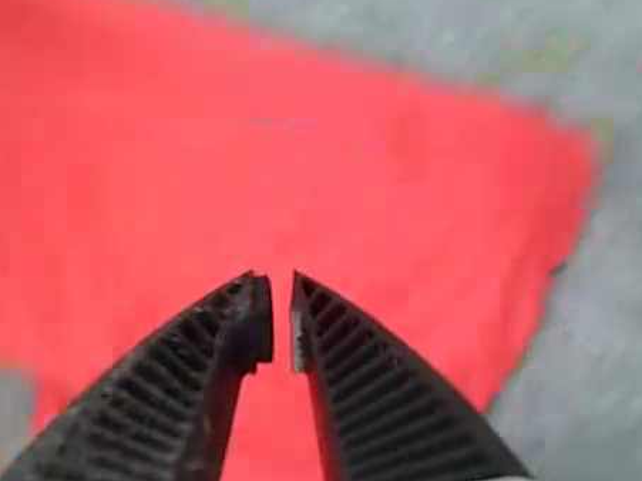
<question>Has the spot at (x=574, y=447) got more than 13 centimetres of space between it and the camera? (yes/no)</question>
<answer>yes</answer>
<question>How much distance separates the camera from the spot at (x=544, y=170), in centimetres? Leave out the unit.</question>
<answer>23.0</answer>
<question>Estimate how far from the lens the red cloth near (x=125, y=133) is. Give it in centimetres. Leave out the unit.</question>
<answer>22.5</answer>
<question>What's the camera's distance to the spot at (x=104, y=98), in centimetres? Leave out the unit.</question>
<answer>22.2</answer>
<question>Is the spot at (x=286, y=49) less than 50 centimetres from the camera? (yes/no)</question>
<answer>yes</answer>
